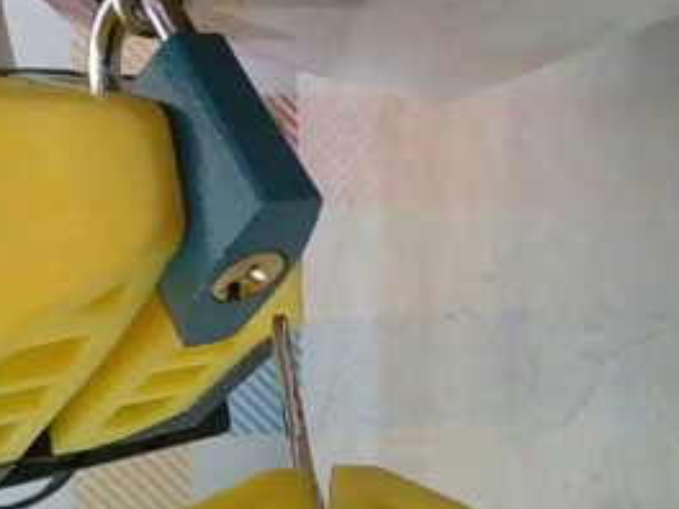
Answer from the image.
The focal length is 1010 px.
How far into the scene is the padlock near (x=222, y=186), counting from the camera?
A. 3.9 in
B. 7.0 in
A. 3.9 in
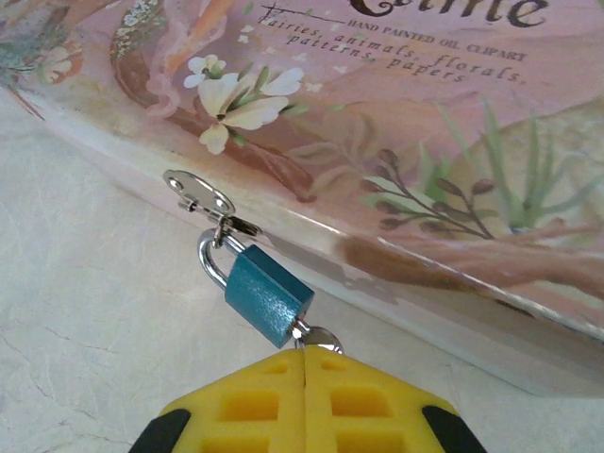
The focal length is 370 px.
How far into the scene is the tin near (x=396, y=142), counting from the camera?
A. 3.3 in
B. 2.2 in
A. 3.3 in
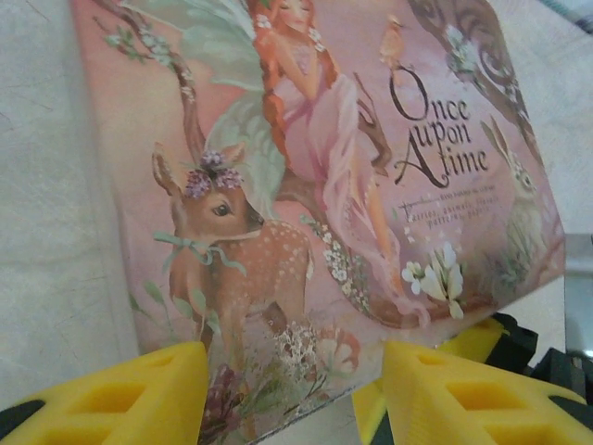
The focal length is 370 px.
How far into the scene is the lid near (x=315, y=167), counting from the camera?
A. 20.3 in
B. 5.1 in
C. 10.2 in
B. 5.1 in
